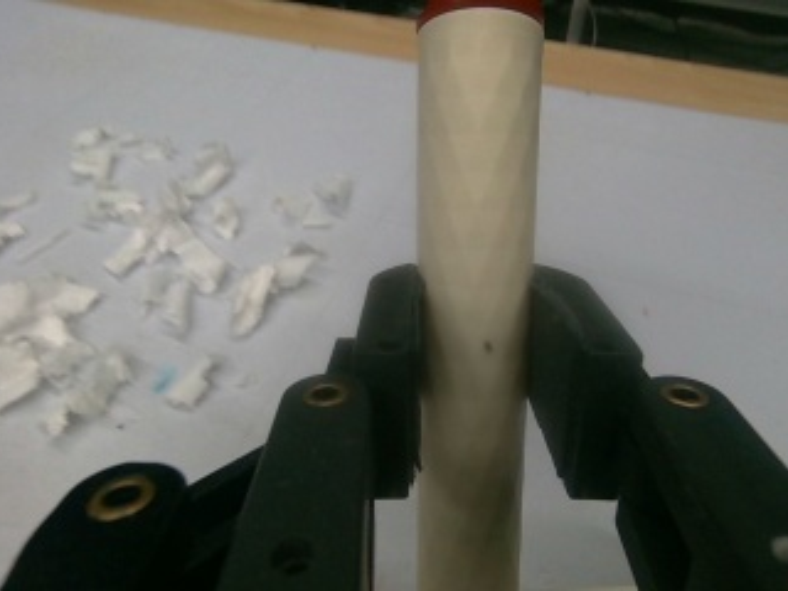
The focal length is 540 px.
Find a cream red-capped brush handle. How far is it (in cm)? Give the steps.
Position in the image: (476, 247)
Endpoints: (427, 298), (528, 300)
Span in the image = sqrt((528 - 427)^2 + (300 - 298)^2) = 101 px
Physical span ≈ 1.8 cm
Distance from the camera = focal length * physical span / span in the image = 540 * 1.8 / 101 = 9.6 cm
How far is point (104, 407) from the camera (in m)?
0.214
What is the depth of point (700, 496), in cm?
5.6
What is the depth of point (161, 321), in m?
0.240
